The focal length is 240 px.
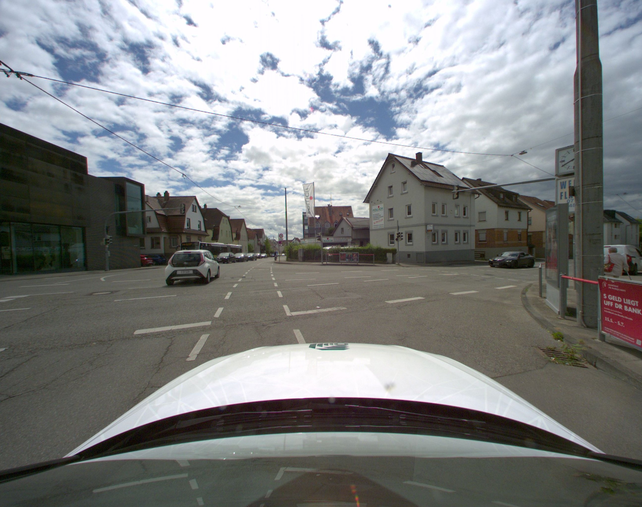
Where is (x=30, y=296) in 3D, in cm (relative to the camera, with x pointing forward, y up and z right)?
(731, -133, -898)

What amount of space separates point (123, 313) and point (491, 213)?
3976cm

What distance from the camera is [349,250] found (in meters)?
24.8

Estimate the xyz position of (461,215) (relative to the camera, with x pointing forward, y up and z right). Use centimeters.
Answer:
(2846, 430, 1614)

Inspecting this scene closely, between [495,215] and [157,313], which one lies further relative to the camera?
[495,215]

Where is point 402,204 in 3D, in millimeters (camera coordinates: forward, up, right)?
(28195, 5491, 8978)

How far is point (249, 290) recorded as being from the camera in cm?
835

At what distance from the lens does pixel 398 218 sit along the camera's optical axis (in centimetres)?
2874

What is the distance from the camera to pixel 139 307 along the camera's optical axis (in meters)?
5.85

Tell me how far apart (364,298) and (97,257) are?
89.6 ft

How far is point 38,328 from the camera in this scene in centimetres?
448

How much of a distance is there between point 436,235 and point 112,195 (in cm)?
3437

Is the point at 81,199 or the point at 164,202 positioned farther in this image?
the point at 164,202

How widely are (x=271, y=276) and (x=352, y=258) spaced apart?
12.2 meters

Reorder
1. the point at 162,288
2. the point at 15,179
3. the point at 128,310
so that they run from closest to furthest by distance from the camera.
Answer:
the point at 128,310 < the point at 162,288 < the point at 15,179

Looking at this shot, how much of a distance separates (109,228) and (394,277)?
92.3 feet

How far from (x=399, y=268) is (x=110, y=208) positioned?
2856cm

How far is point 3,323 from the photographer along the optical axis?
4.74 metres

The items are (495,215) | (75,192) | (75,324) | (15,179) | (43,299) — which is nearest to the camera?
(75,324)

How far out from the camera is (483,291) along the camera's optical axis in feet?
29.9

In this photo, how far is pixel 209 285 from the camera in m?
9.31

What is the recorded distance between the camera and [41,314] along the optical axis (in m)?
5.35

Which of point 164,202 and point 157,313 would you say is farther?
point 164,202
